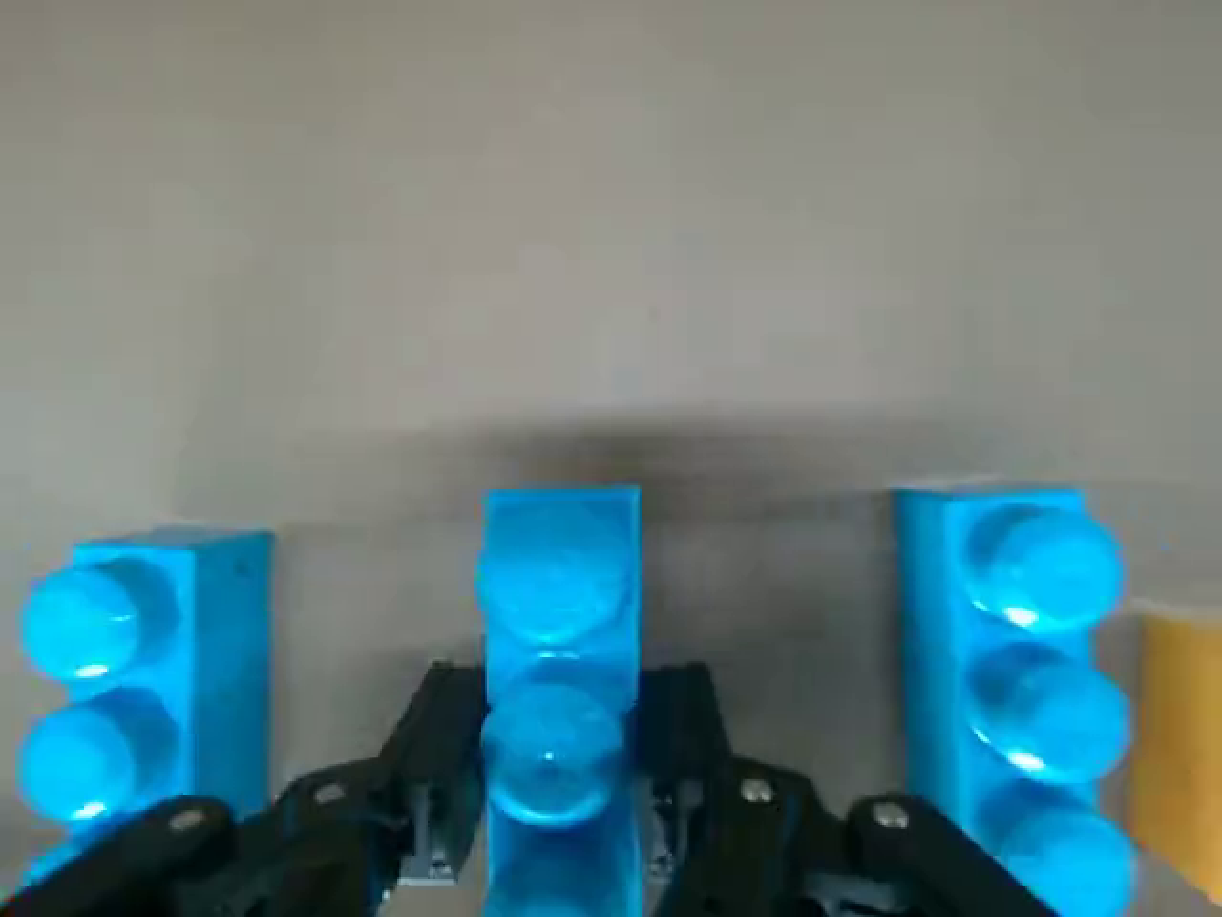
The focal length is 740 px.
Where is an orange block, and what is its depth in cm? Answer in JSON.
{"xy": [1184, 717], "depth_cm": 18.8}
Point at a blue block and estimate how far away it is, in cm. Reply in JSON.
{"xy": [562, 648], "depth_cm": 13.1}
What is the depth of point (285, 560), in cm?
21.5
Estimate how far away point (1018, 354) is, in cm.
20.3
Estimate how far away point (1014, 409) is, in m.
0.204
